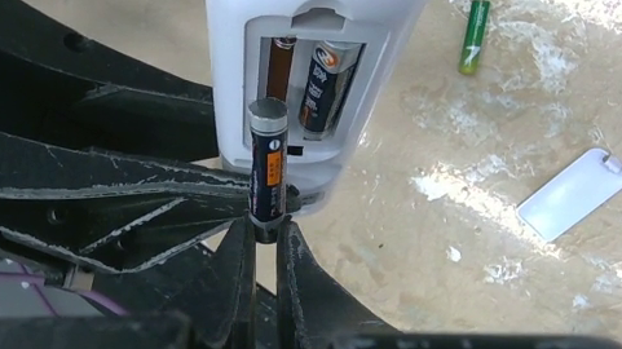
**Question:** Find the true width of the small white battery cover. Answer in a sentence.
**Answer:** It's about 3 centimeters across.

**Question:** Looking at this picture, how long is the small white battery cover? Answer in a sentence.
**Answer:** It's 6 centimeters long.

